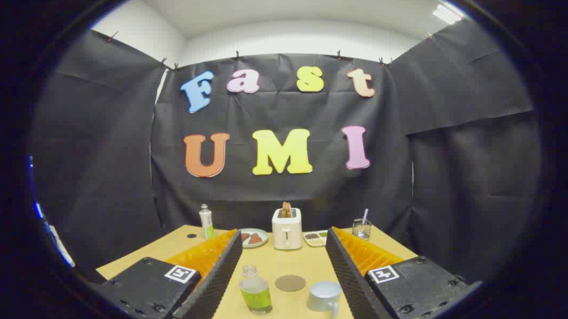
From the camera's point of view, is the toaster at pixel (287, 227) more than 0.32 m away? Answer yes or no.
yes

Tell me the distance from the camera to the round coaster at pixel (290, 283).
approximately 0.39 m

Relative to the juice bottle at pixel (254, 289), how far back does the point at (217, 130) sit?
approximately 0.79 m

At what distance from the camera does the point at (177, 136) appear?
approximately 1.00 m

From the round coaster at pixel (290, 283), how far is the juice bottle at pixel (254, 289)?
approximately 0.22 m

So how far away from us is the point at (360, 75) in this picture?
approximately 1.02 m

